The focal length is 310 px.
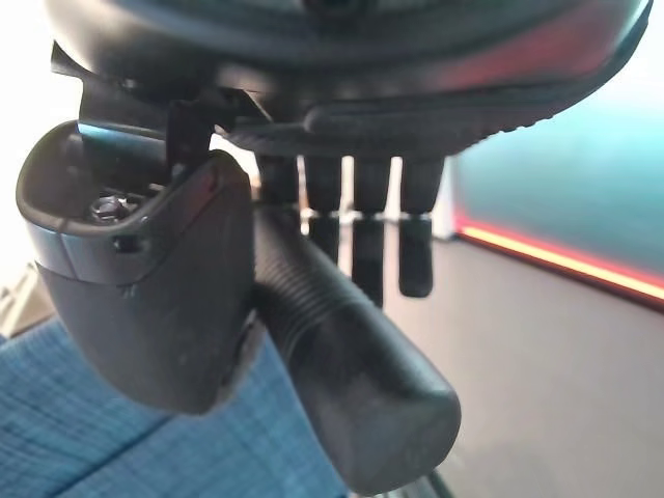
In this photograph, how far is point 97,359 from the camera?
7.0 centimetres

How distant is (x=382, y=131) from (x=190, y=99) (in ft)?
0.128

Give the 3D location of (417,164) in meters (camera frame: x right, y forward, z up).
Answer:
(0.033, 0.119, 0.036)

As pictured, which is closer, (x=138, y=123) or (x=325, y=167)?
(x=138, y=123)

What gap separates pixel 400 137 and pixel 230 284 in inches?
2.16

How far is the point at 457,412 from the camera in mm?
66

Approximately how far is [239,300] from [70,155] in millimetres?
46

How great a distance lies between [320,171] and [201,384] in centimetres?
8.3

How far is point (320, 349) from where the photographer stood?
0.073 meters

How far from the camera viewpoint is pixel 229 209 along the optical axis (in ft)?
0.235

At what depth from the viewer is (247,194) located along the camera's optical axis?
0.076 m

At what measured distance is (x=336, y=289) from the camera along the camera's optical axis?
8.4 centimetres

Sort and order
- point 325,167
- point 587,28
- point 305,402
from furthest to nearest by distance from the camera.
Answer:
point 325,167
point 305,402
point 587,28

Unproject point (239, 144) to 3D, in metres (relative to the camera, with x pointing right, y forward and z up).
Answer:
(-0.024, 0.080, 0.030)

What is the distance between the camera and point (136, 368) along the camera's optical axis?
7.0 cm

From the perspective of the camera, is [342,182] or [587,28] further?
[342,182]

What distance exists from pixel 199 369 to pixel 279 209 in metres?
0.063

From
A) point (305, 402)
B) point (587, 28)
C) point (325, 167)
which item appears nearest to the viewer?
point (587, 28)

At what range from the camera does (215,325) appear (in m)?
0.076

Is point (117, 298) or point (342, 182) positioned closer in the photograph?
point (117, 298)

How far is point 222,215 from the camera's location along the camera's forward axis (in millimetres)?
70

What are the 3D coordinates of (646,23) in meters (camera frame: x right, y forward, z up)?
(0.060, 0.058, 0.045)

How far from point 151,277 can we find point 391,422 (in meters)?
0.055
